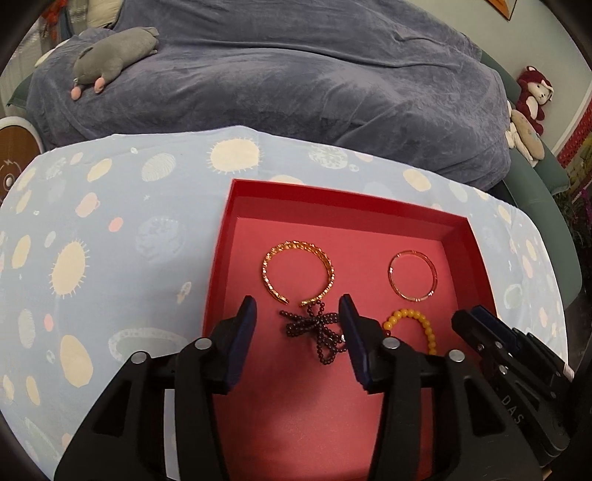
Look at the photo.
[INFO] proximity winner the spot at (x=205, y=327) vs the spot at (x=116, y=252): the spot at (x=205, y=327)
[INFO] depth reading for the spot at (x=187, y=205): 20 cm
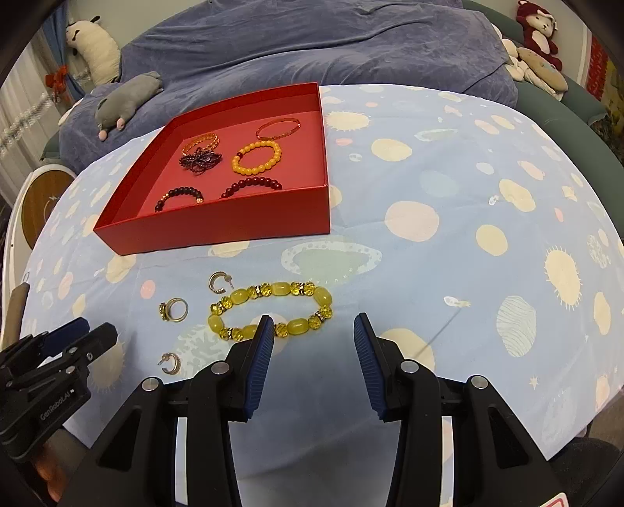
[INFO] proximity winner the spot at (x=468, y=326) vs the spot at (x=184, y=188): the spot at (x=468, y=326)
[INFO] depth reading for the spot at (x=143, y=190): 25 cm
